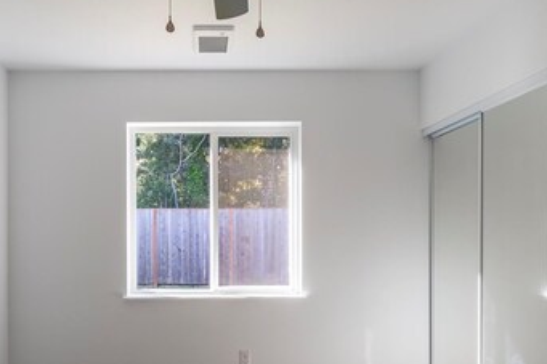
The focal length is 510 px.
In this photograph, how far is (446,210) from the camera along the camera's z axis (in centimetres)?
339

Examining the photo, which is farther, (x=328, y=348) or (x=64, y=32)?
(x=328, y=348)

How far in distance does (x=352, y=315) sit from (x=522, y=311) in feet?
4.02

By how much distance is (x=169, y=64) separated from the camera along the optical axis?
133 inches

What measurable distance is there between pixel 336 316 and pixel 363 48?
1.74 metres

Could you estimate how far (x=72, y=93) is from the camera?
3435 mm

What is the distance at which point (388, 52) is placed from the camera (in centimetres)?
331

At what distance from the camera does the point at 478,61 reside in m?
2.90

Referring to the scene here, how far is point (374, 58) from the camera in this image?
342 centimetres

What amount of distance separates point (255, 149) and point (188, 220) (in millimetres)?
695

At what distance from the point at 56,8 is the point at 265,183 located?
5.86 ft

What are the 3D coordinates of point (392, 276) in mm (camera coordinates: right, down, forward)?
(795, 649, 3575)

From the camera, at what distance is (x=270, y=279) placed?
362 centimetres

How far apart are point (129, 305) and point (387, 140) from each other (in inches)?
82.5

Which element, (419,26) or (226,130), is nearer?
(419,26)

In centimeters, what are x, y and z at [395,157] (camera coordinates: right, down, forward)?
(82, -16, 365)

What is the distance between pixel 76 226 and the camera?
3.37 m

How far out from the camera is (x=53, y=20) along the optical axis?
2582 millimetres

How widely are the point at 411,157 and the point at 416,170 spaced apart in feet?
0.31

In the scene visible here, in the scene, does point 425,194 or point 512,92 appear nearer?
point 512,92

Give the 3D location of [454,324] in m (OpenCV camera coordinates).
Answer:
(1.09, 0.87, 3.22)
